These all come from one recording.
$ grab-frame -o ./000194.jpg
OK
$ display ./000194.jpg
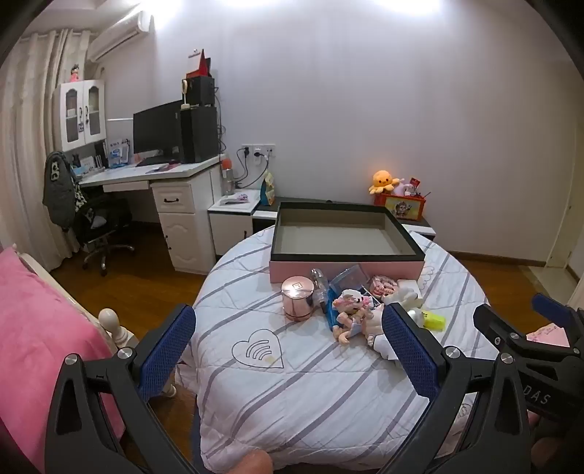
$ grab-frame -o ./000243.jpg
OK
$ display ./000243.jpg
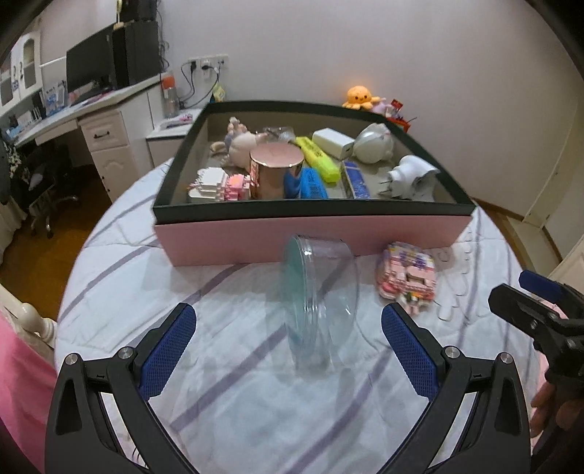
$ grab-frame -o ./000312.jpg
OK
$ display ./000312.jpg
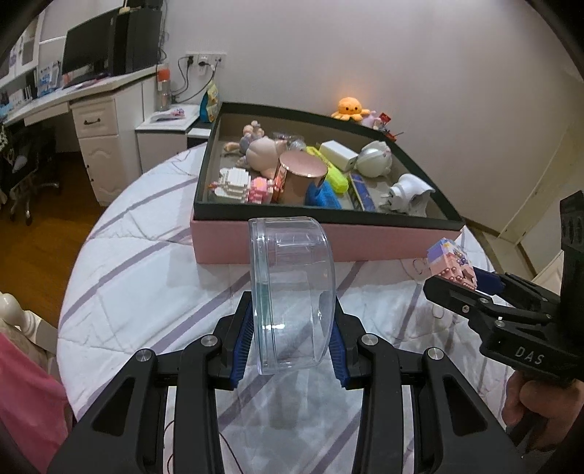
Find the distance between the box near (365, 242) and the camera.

about 184mm

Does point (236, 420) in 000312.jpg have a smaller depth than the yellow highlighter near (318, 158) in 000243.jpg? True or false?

true

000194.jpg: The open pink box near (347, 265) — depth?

about 364mm

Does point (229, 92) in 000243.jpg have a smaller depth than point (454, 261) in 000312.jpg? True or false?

false

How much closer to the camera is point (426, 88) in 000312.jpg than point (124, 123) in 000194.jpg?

533mm

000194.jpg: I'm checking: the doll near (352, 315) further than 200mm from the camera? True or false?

true

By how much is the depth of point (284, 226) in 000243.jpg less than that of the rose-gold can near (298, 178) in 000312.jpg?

38mm

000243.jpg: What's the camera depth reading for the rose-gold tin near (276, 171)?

about 165mm

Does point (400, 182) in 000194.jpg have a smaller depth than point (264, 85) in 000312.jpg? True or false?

false

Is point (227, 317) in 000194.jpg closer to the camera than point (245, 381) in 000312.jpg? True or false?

false

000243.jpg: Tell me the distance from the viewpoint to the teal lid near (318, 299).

about 110mm

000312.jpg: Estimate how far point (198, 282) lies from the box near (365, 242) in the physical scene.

about 138mm

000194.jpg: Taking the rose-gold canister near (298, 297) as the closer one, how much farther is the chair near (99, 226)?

about 988mm

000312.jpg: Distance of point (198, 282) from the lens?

about 153mm

